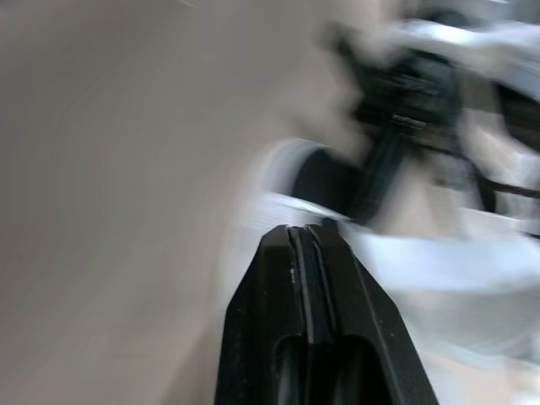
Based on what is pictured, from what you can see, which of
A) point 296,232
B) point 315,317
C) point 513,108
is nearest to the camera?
point 315,317

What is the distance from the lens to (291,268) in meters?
0.068

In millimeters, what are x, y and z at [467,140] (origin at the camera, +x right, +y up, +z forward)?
(95, 31, 156)

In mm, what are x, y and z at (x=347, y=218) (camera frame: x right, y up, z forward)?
(34, -6, 147)

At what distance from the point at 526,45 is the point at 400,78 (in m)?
0.048

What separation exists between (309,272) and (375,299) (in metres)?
0.014

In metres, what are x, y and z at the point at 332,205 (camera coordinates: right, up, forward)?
(0.028, 0.000, 0.149)

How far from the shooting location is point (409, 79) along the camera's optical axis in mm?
151

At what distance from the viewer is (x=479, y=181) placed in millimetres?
162

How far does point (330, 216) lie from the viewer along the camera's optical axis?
0.142 meters

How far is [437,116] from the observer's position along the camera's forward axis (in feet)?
0.499

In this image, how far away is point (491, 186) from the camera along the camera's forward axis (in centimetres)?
16.1

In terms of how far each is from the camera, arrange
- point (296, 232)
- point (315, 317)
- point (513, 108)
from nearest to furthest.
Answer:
point (315, 317) → point (296, 232) → point (513, 108)

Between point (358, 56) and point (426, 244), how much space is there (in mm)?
91

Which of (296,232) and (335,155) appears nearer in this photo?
(296,232)

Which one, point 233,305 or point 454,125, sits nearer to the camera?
point 233,305

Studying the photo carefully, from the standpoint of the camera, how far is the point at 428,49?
14.9cm

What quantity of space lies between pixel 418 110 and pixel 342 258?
114 millimetres

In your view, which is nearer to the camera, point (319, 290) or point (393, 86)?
point (319, 290)

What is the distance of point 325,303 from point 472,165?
0.135m

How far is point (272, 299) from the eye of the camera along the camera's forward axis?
0.205 feet

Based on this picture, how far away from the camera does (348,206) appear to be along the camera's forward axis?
15.1cm

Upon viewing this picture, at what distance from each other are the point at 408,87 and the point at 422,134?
2.3 cm
